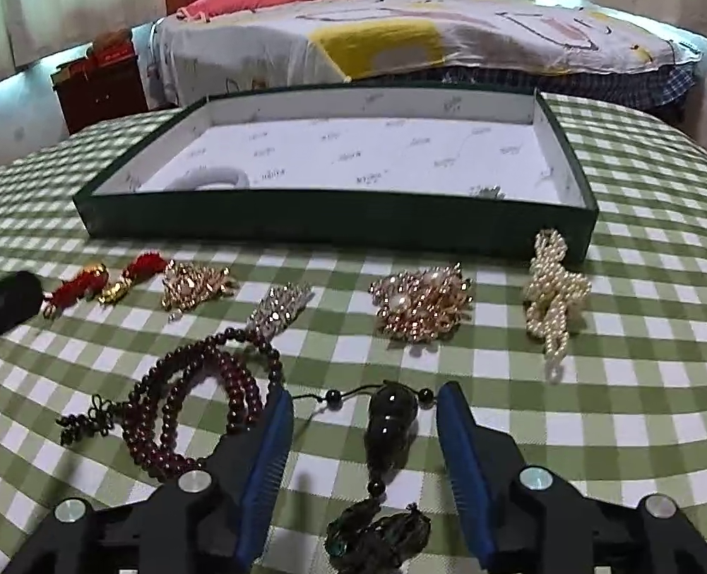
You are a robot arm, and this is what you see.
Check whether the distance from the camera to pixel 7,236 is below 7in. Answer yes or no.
No.
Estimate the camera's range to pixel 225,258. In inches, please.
9.4in.
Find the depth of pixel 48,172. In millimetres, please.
427mm.
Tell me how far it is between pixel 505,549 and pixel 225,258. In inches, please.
8.4in.
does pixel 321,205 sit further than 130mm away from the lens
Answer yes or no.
Yes.
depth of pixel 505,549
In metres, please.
0.061m.
